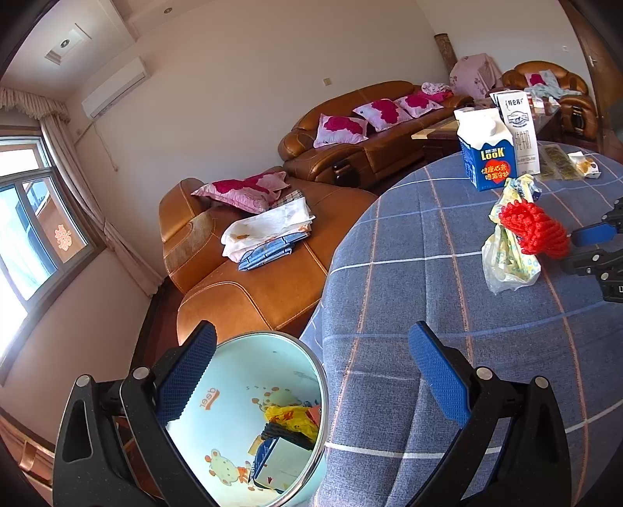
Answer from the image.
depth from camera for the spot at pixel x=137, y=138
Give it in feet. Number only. 5.9
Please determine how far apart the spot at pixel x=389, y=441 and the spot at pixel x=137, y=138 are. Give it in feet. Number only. 9.4
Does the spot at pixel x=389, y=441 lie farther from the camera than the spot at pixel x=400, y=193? No
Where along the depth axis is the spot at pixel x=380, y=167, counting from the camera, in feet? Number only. 5.9
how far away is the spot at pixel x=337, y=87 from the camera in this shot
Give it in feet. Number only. 7.7
